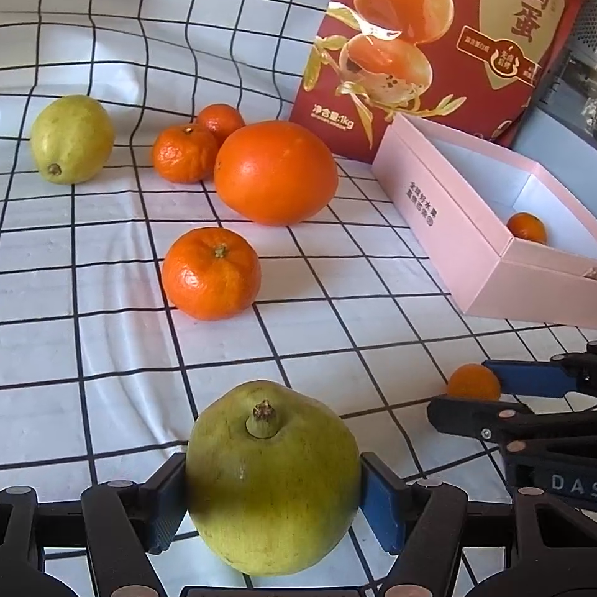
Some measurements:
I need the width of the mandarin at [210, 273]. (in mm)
Best guess: 48 millimeters.
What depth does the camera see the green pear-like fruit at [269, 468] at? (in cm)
Maybe 11.2 centimeters.
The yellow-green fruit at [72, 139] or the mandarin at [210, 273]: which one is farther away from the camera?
The yellow-green fruit is deeper.
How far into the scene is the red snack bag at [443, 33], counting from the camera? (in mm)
It's roughly 321 millimeters from the lens.
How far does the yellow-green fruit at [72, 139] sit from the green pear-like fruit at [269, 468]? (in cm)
Around 24.8 centimeters.
